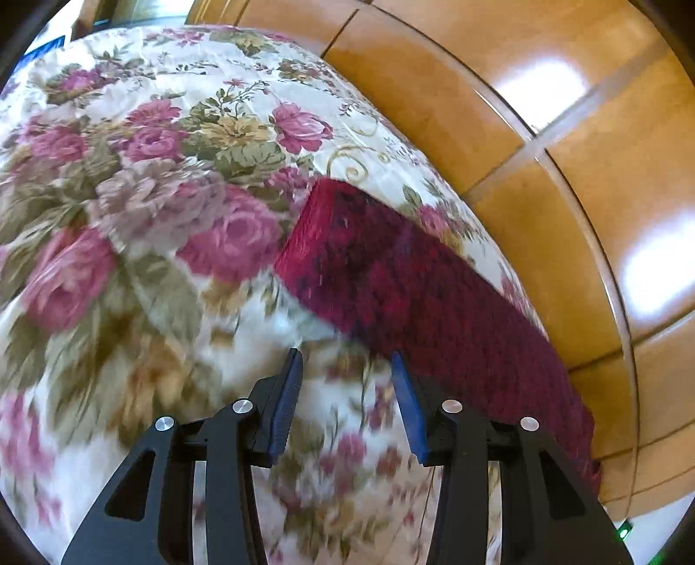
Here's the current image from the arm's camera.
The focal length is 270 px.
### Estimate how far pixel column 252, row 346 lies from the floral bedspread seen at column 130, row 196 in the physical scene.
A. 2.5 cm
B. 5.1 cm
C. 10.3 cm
C

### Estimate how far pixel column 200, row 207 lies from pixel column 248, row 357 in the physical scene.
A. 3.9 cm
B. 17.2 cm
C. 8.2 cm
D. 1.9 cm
C

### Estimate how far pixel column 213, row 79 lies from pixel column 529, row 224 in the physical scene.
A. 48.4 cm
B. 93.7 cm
A

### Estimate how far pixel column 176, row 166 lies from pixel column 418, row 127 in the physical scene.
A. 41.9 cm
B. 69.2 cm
A

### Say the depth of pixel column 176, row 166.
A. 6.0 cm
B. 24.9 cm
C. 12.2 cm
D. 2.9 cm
C

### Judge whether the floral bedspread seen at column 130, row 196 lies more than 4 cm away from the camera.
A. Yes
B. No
A

